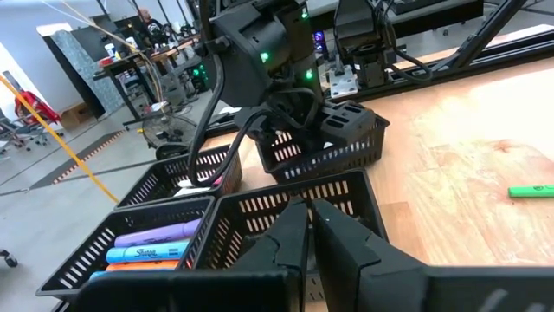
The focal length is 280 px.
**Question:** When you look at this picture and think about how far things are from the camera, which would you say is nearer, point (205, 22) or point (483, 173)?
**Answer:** Point (205, 22).

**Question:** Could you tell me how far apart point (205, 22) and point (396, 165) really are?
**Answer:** Approx. 10.2 inches.

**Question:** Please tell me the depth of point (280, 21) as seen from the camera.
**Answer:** Approx. 9.9 inches.

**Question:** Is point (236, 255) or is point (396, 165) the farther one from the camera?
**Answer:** Point (396, 165).

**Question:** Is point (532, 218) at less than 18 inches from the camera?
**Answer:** Yep.

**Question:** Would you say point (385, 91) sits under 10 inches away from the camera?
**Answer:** Nope.

